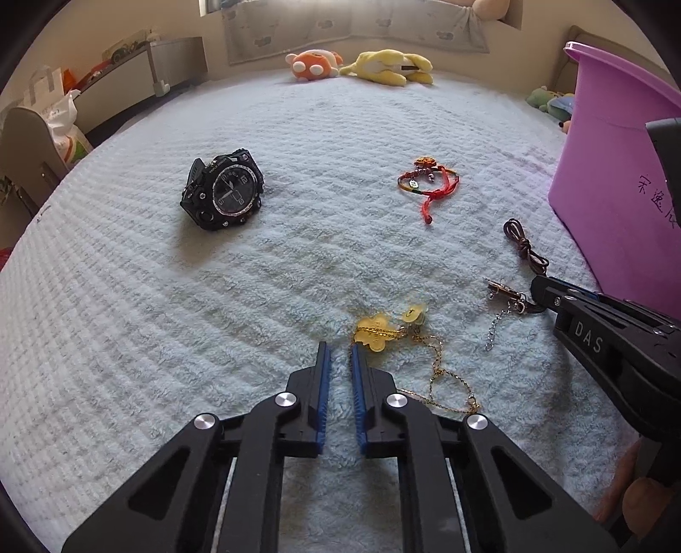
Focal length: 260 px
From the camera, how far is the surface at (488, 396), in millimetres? 106mm
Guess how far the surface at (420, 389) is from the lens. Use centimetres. 11.0cm
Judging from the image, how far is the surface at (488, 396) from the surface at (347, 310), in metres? 0.087m
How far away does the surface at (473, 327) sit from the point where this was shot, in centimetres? 12.7cm
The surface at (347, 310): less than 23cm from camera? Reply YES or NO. YES
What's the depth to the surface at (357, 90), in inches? 17.7in
